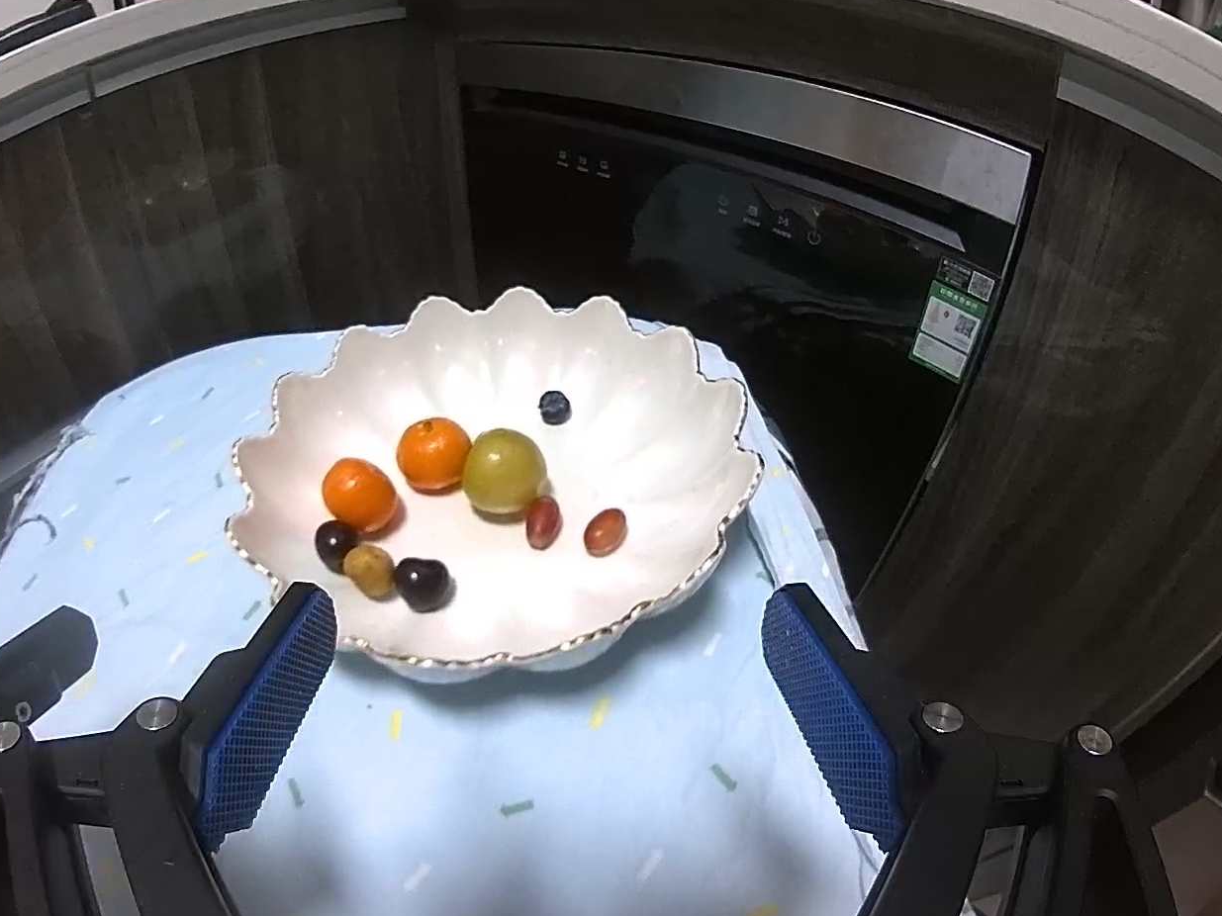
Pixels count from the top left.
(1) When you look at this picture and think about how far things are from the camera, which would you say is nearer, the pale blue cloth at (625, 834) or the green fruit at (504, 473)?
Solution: The pale blue cloth.
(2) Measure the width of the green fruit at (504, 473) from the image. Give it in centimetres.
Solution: 4.2cm.
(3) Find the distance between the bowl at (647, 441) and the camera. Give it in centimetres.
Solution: 37.0cm.
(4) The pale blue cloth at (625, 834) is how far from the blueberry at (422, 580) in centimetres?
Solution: 15.5cm.
